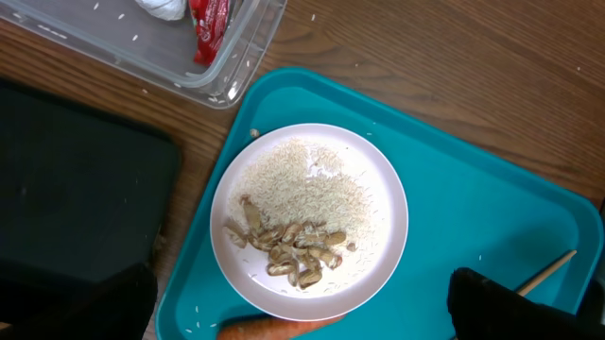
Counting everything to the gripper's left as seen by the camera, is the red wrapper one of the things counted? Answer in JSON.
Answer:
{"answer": "yes"}
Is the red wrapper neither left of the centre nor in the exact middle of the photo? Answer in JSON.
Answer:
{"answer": "no"}
